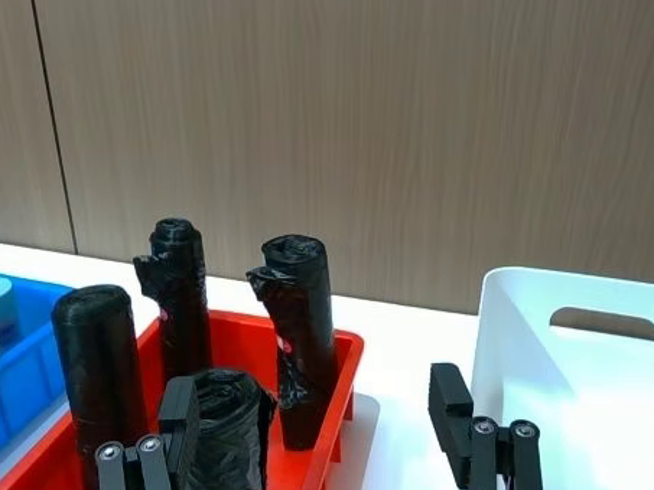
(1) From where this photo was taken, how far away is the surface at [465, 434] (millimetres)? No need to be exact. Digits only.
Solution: 144
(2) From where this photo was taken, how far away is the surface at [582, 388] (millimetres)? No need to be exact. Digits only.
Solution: 492
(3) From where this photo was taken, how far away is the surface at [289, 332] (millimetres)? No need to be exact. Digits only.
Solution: 405
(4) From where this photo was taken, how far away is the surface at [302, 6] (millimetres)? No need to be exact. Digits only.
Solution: 542
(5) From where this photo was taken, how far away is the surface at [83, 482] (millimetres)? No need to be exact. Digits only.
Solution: 365
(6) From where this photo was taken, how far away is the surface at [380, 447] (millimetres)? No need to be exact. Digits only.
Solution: 456
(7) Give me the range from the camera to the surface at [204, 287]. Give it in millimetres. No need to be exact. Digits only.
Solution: 448
